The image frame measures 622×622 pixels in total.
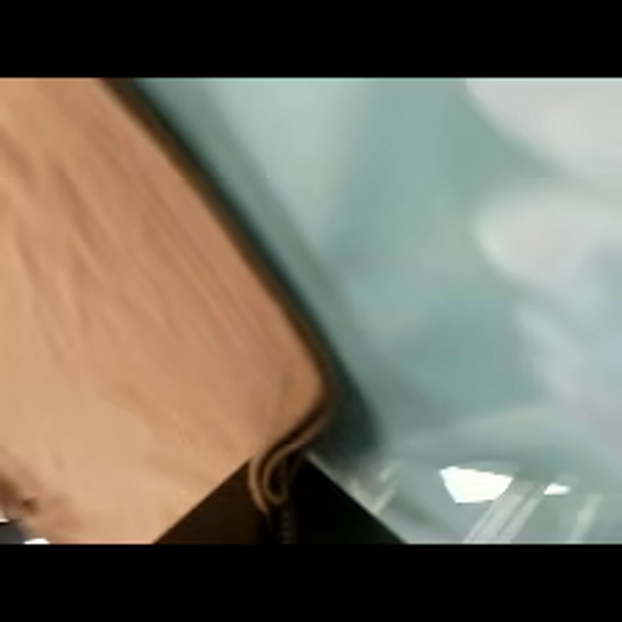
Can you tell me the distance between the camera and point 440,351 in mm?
119

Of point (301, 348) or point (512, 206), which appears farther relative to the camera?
point (301, 348)

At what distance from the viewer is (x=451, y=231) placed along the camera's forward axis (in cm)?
10.4

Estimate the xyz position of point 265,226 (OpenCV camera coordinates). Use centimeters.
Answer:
(-0.1, -2.5, 13.3)

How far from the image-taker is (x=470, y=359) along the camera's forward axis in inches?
4.66

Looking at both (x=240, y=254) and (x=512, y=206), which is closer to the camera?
(x=512, y=206)

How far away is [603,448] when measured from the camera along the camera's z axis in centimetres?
10.9

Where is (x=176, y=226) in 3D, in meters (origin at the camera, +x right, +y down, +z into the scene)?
(-0.022, -0.028, 0.148)

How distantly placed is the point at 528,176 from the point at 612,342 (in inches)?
1.13

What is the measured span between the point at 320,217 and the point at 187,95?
0.119ft

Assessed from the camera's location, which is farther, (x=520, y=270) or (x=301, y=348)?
(x=301, y=348)

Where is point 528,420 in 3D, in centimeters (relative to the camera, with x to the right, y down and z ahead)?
(4.8, 1.4, 11.7)

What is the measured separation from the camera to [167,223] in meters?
0.149

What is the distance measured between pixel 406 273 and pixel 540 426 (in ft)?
0.122

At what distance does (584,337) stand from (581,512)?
42mm

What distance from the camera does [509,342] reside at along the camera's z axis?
0.110m

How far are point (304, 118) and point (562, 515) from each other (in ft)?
0.298

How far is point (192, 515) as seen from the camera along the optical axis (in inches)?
5.68

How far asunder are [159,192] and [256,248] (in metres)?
0.027

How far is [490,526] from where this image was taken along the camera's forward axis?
145 mm

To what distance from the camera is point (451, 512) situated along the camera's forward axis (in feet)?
0.490
